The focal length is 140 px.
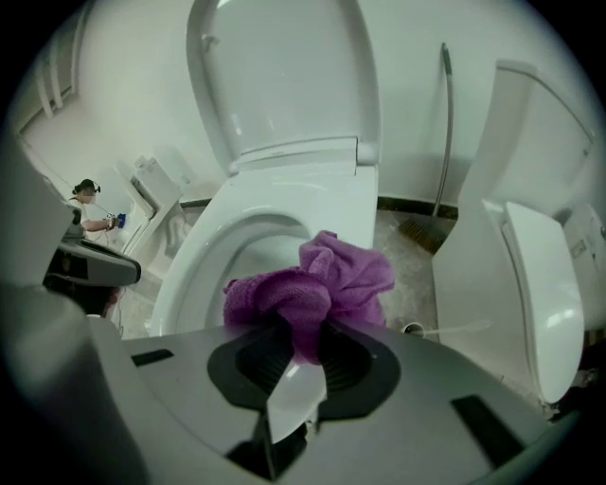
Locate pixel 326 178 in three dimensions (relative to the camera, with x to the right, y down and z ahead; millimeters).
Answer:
(39, -122, 254)

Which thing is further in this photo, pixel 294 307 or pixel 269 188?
pixel 269 188

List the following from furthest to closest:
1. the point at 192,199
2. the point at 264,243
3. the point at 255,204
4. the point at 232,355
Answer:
the point at 192,199 > the point at 264,243 > the point at 255,204 > the point at 232,355

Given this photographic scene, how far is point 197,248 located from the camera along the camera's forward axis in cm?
25.1

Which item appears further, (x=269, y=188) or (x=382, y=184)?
(x=382, y=184)

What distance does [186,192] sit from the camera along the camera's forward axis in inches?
49.59

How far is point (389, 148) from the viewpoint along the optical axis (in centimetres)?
48.7

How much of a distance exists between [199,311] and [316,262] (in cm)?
30.8

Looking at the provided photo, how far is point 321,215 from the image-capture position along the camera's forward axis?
0.218 metres

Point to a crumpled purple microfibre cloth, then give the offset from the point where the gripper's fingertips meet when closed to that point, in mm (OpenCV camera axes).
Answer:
(311,283), offset (11, -27, -18)

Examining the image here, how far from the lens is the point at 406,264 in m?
0.572

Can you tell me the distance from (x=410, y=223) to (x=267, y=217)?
2.155 feet

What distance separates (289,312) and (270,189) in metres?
0.261

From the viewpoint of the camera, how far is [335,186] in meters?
0.239

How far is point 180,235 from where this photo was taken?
0.938 metres

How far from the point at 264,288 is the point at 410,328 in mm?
576

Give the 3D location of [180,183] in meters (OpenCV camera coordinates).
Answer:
(-1.301, -0.626, 1.140)

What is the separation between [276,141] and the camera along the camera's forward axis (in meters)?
0.300
